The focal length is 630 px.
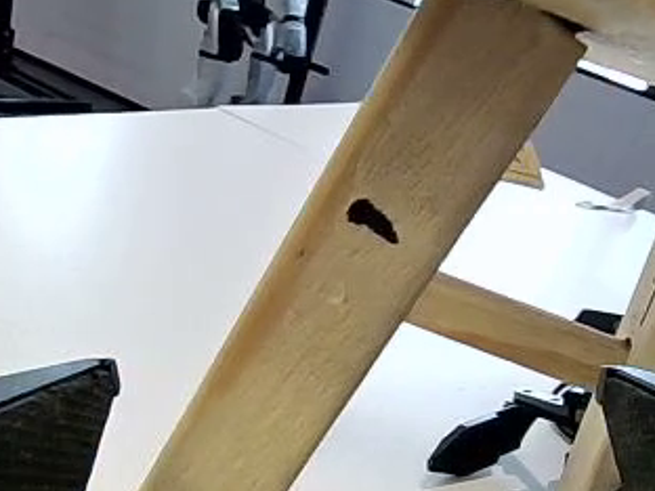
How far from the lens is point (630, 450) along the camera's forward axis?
0.276ft

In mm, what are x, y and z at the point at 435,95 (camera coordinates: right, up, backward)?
(15, 21, -91)

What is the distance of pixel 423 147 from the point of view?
0.304ft

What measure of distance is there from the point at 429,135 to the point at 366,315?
0.028 m

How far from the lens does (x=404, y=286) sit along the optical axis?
0.095m

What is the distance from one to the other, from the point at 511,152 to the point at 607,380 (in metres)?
0.037

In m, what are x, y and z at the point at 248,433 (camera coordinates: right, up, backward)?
(-0.013, -0.031, -0.102)

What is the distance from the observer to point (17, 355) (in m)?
0.325

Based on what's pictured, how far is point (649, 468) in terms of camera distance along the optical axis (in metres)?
0.079

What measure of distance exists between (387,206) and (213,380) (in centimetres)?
4.0

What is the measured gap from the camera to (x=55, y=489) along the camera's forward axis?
8.2 cm

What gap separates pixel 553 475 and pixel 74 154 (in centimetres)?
47.4

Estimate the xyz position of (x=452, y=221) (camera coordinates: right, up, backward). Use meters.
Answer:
(0.018, 0.003, -0.094)

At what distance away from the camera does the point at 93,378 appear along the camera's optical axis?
0.091 m

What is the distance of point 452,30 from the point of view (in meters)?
0.090

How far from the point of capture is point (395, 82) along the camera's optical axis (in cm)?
9.3
